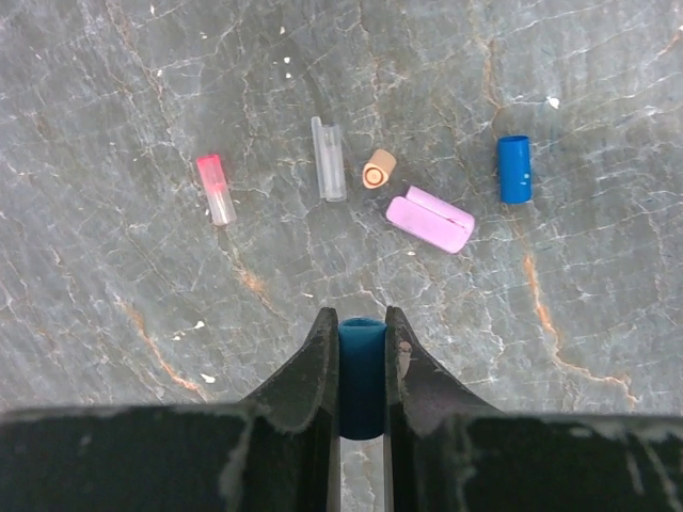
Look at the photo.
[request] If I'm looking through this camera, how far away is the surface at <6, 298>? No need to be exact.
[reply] 14 in.
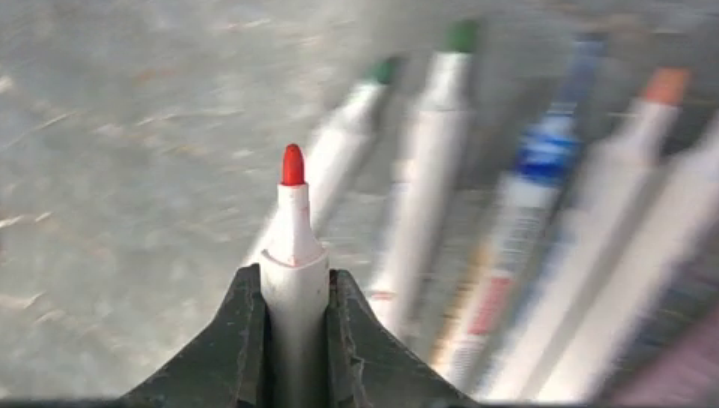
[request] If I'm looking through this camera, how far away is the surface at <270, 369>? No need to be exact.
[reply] 4 in.
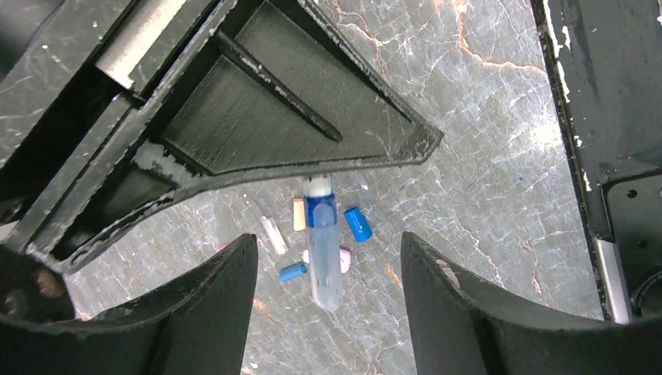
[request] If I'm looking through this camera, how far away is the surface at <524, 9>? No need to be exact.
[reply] 10 in.
